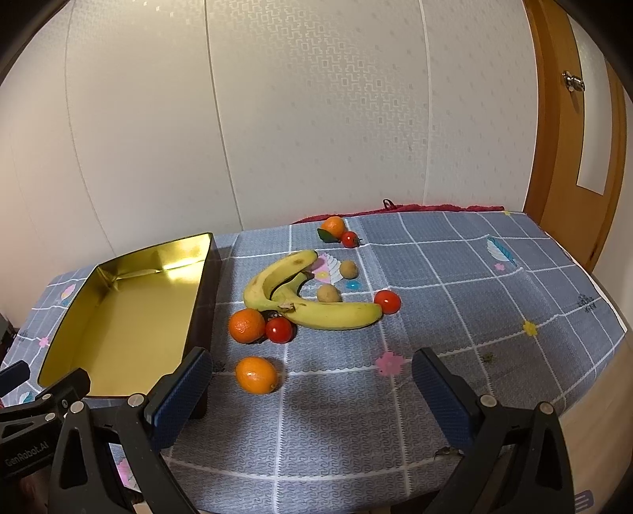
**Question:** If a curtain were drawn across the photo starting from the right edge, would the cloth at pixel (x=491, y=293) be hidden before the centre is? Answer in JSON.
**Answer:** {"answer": "yes"}

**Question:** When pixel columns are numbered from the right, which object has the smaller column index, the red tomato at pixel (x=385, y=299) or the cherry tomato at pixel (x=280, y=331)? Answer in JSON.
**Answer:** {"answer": "the red tomato"}

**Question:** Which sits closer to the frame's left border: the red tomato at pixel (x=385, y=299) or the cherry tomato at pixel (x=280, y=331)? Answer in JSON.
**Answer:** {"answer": "the cherry tomato"}

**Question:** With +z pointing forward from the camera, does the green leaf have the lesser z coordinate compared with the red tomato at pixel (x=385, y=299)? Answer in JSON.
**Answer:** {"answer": "no"}

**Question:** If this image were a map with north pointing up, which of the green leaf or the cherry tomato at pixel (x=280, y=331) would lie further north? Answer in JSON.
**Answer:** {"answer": "the green leaf"}

